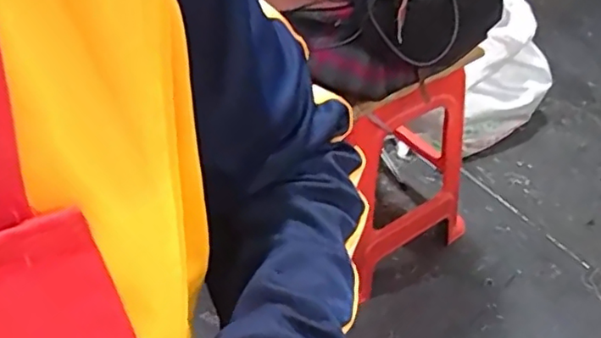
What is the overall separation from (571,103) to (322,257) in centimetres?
152.3

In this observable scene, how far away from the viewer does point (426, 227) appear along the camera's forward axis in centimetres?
122.8

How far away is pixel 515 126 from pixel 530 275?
48.0cm

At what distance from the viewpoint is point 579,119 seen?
1.563m

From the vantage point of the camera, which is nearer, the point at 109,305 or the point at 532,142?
the point at 109,305

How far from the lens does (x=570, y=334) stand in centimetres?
108.0

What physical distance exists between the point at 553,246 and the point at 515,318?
21.6 centimetres

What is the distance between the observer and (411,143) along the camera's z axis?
1305 millimetres

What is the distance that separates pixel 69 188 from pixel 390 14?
2.101ft

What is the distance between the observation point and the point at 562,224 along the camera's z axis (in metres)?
1.300

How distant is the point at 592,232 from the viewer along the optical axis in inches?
50.17

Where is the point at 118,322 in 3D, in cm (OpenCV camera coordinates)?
(-5.3, 4.6, 17.7)

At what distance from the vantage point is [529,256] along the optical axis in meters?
1.232

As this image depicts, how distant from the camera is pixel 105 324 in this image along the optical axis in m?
0.175

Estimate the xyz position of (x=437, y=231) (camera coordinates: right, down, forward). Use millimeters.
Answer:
(314, 143, 1290)

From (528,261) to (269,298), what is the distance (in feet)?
3.588

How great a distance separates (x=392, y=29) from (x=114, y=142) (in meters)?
0.626

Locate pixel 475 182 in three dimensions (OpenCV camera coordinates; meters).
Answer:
(0.438, 0.035, 1.415)

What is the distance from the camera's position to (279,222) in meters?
0.315
